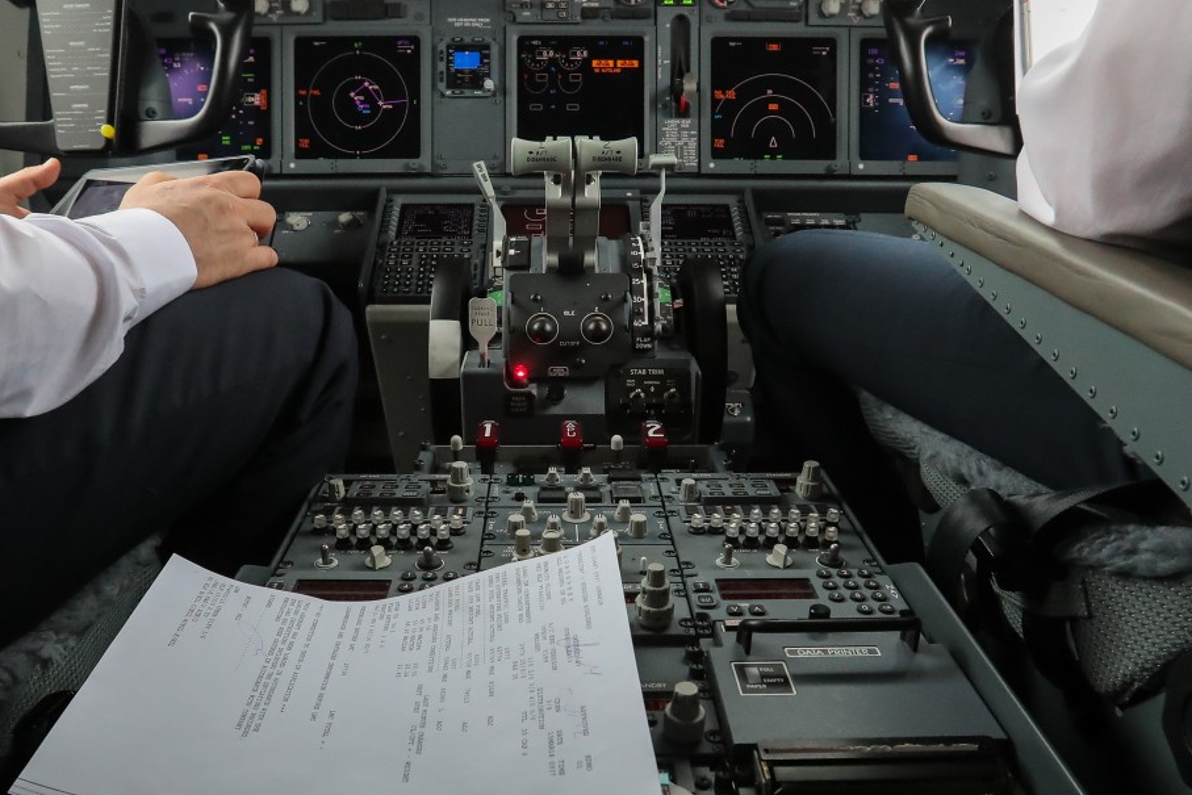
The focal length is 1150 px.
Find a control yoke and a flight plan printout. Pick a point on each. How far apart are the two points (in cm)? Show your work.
Control yoke: pixel (78, 54), depth ≈ 129.9 cm
Flight plan printout: pixel (364, 711), depth ≈ 53.5 cm
Offset in the image plane ≈ 70.8 cm
Depth offset = 129.9 − 53.5 = 76.4 cm
Total distance = √(offset in the image plane² + depth offset²) = √(70.8² + 76.4²) = 104.2 cm
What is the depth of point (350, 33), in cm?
155.5
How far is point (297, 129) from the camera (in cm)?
156.1
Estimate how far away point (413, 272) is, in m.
1.411
